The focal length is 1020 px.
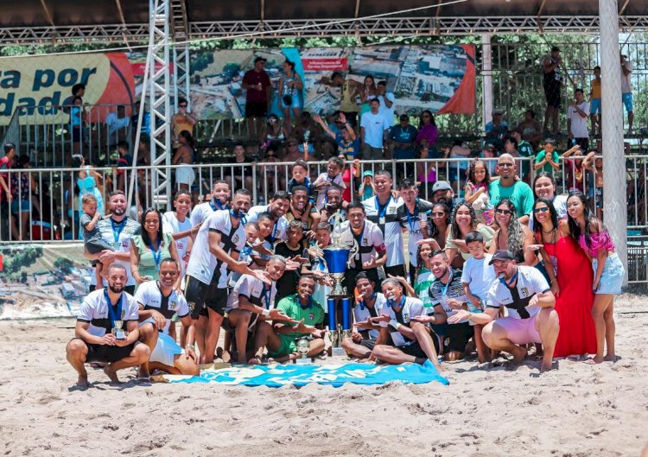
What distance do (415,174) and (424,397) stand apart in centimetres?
599

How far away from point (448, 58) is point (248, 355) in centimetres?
946

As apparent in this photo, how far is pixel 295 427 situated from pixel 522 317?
8.73 feet

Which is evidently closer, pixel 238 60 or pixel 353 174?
pixel 353 174

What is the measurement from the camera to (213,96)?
17750mm

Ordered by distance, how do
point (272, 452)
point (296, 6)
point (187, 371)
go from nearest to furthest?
point (272, 452) < point (187, 371) < point (296, 6)

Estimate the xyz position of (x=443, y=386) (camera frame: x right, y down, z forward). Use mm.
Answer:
(973, 1286, 8281)

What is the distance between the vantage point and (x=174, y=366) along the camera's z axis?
902 cm

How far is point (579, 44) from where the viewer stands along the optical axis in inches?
736

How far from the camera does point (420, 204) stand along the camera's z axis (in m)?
11.1

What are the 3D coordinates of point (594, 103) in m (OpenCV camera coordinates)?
(4.72, -2.19, 17.80)

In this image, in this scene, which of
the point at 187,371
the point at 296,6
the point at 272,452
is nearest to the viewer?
the point at 272,452

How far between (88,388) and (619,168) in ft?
23.0

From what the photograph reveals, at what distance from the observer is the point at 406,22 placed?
55.1ft

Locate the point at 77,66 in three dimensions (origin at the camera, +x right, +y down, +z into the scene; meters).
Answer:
(-4.27, -2.81, 17.64)

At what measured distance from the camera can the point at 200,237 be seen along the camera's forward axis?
391 inches

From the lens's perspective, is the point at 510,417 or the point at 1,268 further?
the point at 1,268

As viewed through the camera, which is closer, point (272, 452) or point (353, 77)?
point (272, 452)

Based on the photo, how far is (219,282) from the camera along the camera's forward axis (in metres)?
9.80

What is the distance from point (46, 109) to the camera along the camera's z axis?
57.9 ft

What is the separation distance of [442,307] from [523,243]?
3.21ft

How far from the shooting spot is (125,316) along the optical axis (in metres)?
8.60

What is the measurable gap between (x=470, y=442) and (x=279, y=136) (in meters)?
11.1
